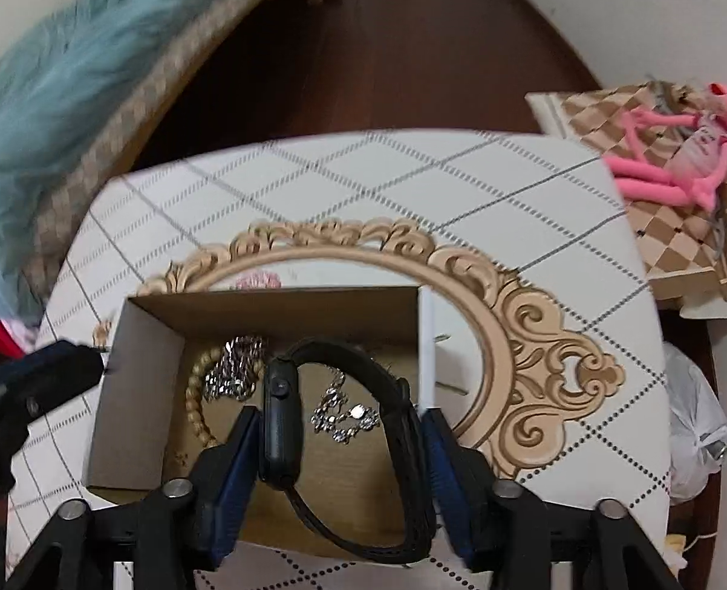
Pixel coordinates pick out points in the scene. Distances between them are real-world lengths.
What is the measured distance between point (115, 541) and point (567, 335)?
24.5 cm

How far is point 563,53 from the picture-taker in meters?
1.066

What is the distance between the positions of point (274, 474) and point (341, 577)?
0.143m

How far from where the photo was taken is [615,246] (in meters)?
0.235

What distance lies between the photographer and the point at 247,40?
152.3cm

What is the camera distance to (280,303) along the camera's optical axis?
0.622ft

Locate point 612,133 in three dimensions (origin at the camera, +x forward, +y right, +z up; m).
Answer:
(0.565, 0.494, 0.326)

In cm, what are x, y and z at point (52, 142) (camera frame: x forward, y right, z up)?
(37.5, -45.2, 24.0)

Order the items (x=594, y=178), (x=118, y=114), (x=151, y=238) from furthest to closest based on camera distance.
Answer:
(x=118, y=114), (x=151, y=238), (x=594, y=178)

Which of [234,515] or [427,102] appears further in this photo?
[427,102]

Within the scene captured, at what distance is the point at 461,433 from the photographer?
0.200m

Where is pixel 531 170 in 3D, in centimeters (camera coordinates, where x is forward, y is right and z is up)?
(27.8, 14.0, 10.5)

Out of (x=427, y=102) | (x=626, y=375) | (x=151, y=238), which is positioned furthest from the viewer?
(x=427, y=102)

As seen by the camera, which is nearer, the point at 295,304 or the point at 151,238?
the point at 295,304

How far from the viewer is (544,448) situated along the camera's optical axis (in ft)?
0.610

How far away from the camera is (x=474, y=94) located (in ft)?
3.365

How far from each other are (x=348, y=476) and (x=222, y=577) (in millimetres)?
111

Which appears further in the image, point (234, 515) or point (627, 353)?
point (627, 353)

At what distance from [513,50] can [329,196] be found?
1.376 metres

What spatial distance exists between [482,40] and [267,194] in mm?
1421

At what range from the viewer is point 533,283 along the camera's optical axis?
0.767ft

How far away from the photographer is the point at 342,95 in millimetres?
1111

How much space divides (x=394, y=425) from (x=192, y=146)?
51.01 inches
